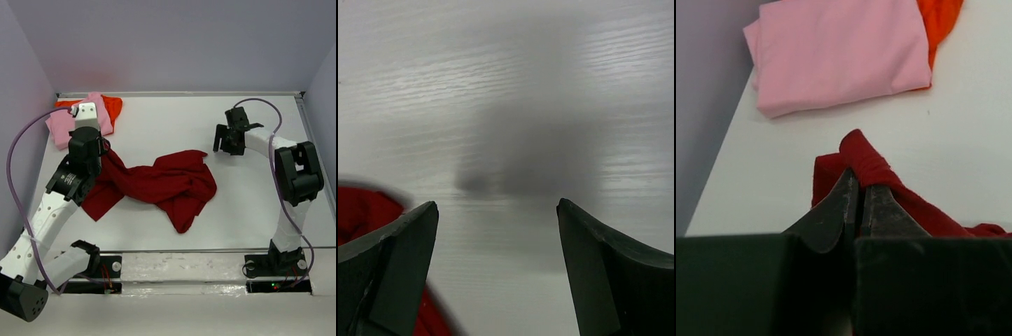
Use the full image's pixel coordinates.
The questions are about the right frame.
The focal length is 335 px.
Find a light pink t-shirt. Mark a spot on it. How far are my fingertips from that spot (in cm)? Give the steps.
Where the fingertips would meet: at (867, 175), depth: about 14.9 cm
Light pink t-shirt: at (835, 40), depth: about 44.7 cm
Ahead = object depth - fingertip depth = 44.7 - 14.9 = 29.8 cm
Right of the fingertips: about -5.4 cm
Down from the fingertips: about -14.9 cm
Distance = sqrt(ahead^2 + right^2 + down^2) = sqrt(29.8^2 + (-5.4)^2 + (-14.9)^2) = 33.8 cm
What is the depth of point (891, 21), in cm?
43.9
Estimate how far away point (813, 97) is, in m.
0.432
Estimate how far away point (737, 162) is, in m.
0.455
